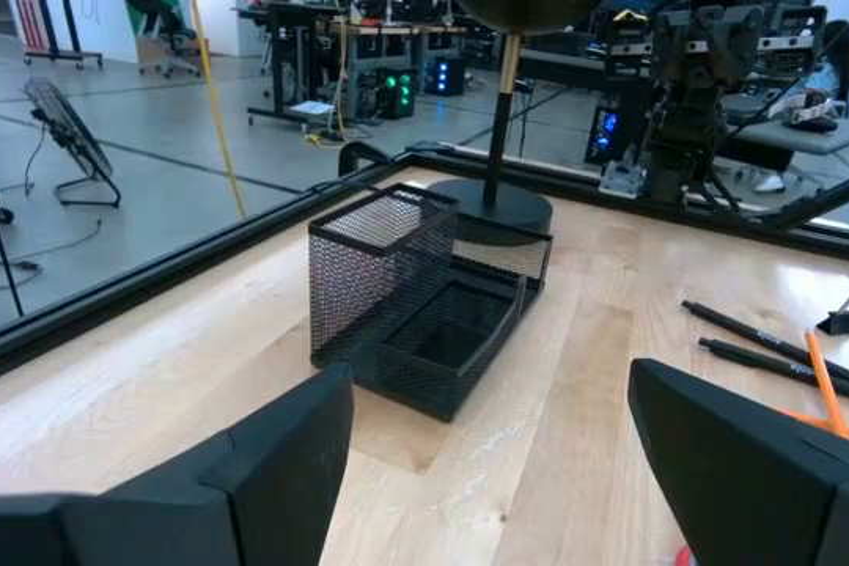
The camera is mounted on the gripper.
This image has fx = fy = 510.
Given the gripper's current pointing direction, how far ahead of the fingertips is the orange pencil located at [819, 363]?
That'd be 24.1 cm.
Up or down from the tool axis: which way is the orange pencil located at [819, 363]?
Move down.
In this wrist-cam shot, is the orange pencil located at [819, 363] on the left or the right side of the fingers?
My answer: right.
